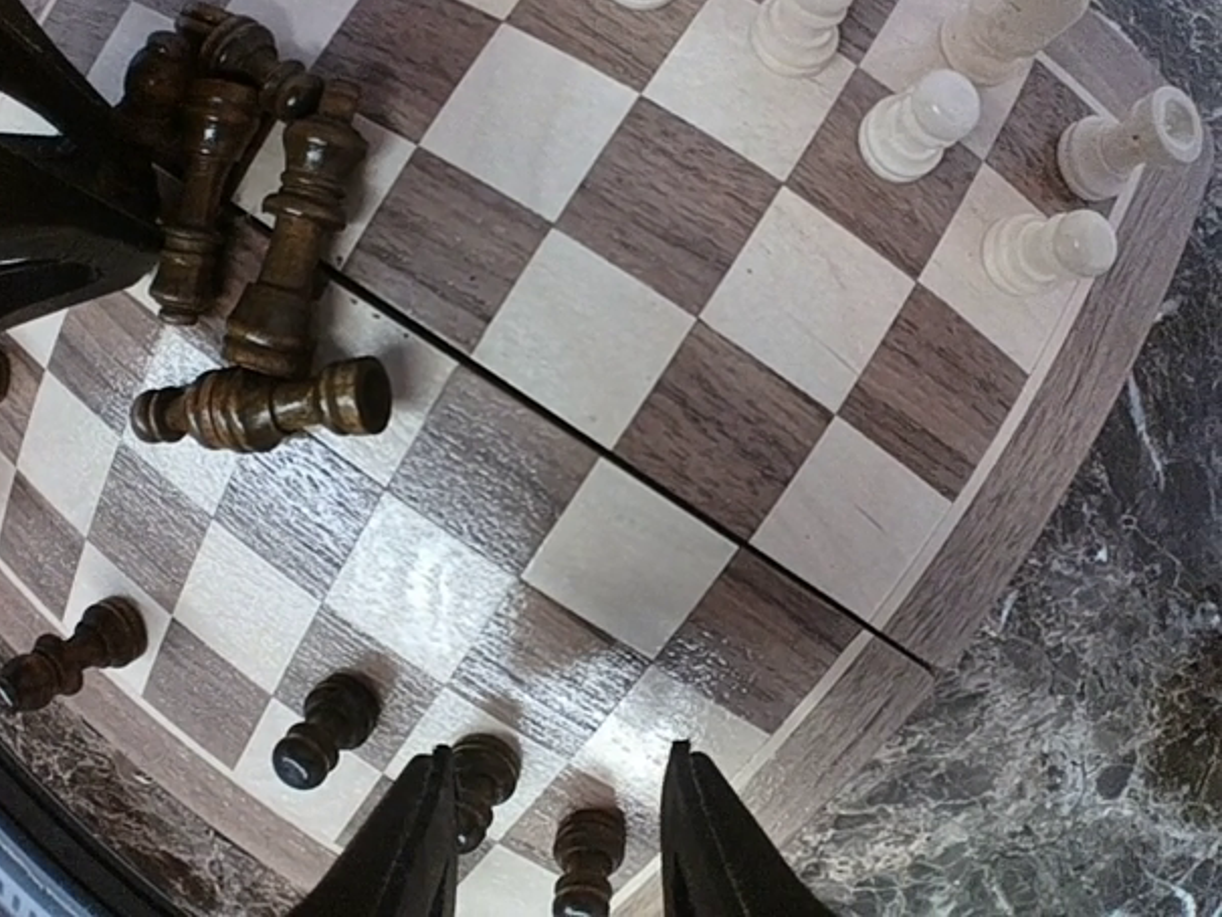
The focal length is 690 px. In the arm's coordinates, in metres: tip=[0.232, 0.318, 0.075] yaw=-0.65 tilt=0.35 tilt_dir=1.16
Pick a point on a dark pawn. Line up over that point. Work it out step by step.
Dark pawn: at (344, 709)
Going straight down, the gripper lands at: (577, 677)
Error right in the picture ≈ -0.047 m
Error up in the picture ≈ -0.007 m
Picture right, in the arm's axes = (cos(yaw), sin(yaw)) = (cos(-0.65), sin(-0.65)) = (0.796, -0.605)
Picture up, in the arm's axes = (-sin(yaw), cos(yaw)) = (0.605, 0.796)
Move = error right × picture right + error up × picture up = -0.047 × (0.796, -0.605) + (-0.007) × (0.605, 0.796) = (-0.042, 0.023) m
Target = tip + move = (0.232, 0.318) + (-0.042, 0.023) = (0.190, 0.341) m
Distance to move = √((-0.042)² + 0.023²) = 0.048 m
Lined up to begin with (within 0.02 m)? 0.048 ≥ 0.02, so no
